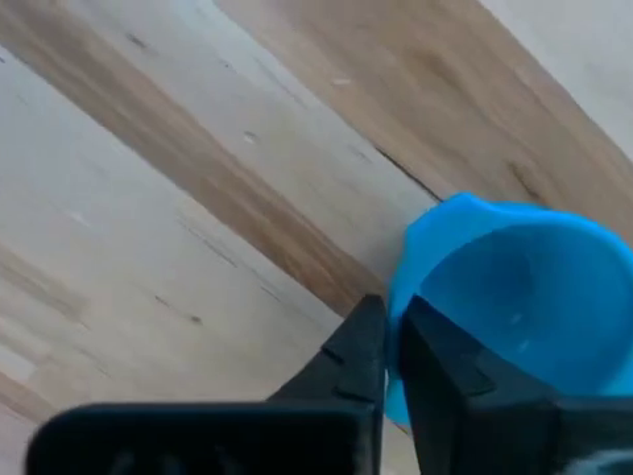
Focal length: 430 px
Q1. What's the camera's distance to the spot at pixel (x=322, y=21)?
A1. 10.7 cm

Q2. Determine whether the spot at pixel (x=559, y=119) or the spot at pixel (x=199, y=309) is closer to the camera.
A2. The spot at pixel (x=559, y=119)

Q3. The spot at pixel (x=235, y=366) and the spot at pixel (x=406, y=27): which one is nearer to the camera?
A3. The spot at pixel (x=406, y=27)

Q4. From where this photo was taken, how far away is the spot at pixel (x=41, y=147)?
A4. 12.3 cm

